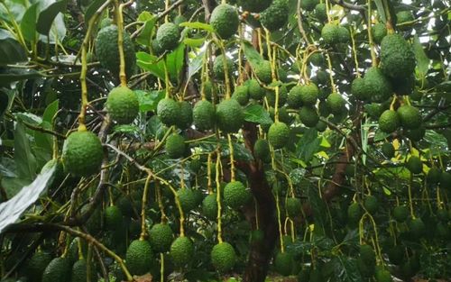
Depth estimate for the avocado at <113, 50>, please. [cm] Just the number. 119.4
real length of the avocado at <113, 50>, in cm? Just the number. 9.1
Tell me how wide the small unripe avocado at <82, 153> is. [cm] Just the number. 6.3
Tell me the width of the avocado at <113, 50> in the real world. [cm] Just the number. 6.3
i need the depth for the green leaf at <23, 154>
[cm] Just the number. 136.8
